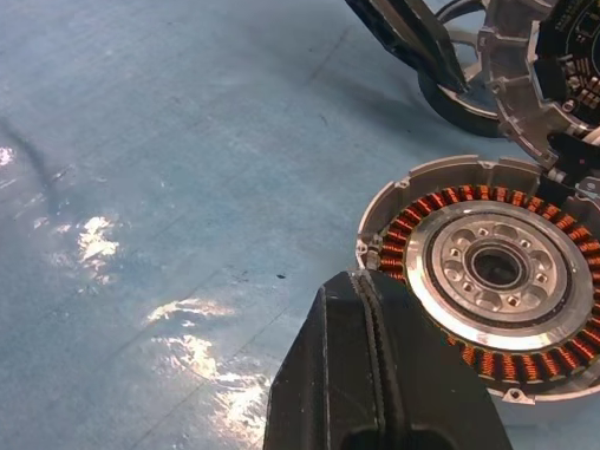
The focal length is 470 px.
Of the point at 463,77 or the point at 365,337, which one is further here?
the point at 463,77

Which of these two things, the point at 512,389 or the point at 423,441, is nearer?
the point at 423,441

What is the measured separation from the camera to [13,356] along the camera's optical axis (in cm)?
16.9

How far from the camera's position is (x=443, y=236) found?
0.163 m

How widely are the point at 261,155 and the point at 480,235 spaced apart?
0.114 metres

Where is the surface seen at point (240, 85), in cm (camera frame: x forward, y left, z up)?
(26.8, 3.4, 8.0)

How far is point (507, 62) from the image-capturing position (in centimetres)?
16.2

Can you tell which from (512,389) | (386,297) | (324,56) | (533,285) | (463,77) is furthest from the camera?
(324,56)

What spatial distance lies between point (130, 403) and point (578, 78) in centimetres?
18.6

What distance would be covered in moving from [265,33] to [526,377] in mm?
254

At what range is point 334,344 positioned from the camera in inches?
2.85

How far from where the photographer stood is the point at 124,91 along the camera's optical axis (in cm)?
26.9

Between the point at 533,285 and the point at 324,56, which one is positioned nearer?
the point at 533,285

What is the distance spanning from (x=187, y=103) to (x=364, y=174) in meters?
0.110

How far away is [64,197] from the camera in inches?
8.58

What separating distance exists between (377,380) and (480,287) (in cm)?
9.5

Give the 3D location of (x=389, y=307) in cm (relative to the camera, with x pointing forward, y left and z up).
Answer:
(8.1, -1.6, -1.4)

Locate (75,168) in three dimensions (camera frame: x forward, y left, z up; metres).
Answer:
(0.230, 0.112, 0.028)

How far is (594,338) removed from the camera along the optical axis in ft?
0.456

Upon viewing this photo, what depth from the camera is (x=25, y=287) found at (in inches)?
7.38

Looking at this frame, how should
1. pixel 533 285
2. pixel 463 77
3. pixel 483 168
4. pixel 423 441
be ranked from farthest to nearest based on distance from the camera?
pixel 463 77 > pixel 483 168 > pixel 533 285 > pixel 423 441

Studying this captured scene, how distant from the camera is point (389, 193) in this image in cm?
17.3
